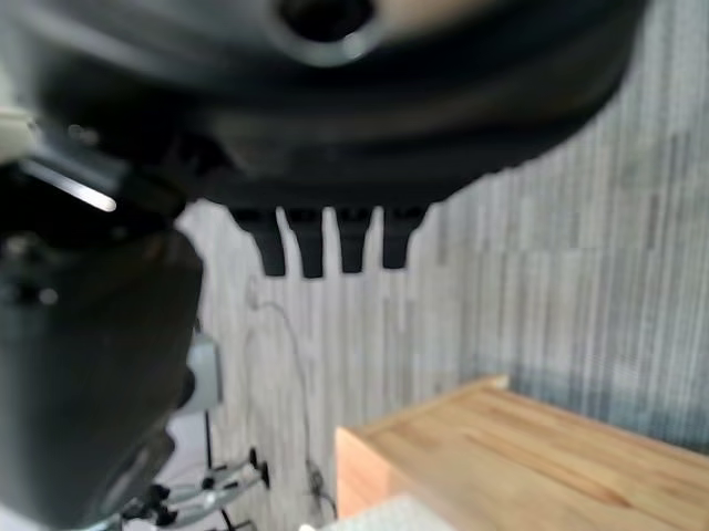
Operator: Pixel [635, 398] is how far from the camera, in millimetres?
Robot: 539mm
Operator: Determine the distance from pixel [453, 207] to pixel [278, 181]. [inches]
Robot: 30.2in
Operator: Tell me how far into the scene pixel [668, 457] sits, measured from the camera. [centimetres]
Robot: 42.5cm
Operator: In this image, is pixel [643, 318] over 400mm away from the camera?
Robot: Yes
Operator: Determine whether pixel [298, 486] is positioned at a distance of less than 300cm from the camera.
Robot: Yes
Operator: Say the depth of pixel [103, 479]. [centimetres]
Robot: 7.6cm
